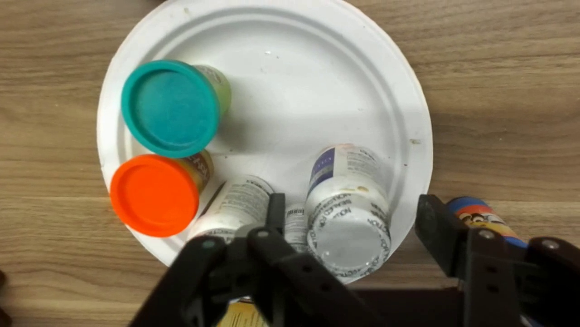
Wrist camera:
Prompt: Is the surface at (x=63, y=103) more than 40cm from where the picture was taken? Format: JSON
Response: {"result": false}

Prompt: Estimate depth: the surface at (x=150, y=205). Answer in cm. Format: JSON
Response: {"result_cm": 19.5}

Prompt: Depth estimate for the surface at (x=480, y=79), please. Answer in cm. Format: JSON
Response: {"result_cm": 20.4}

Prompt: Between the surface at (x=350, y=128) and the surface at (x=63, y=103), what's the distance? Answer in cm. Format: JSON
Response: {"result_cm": 20.1}

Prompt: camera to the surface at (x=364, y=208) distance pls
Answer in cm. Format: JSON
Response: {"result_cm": 15.3}

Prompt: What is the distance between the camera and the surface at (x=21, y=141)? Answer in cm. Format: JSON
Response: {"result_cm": 24.8}

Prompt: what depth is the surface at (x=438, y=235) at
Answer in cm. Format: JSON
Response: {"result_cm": 14.1}

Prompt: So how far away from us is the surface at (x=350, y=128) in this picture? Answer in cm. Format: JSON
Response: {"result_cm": 22.0}

